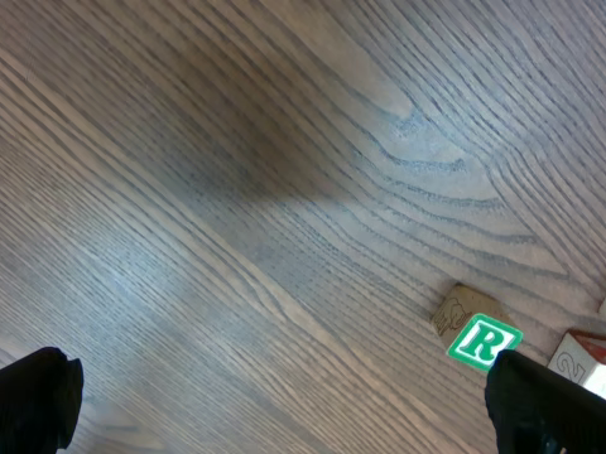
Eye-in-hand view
The cube at x=591, y=360 is positioned to the gripper's right.
The forward distance from the fingertips along the gripper's pointing direction to the cube at x=591, y=360 is 0.097 metres.
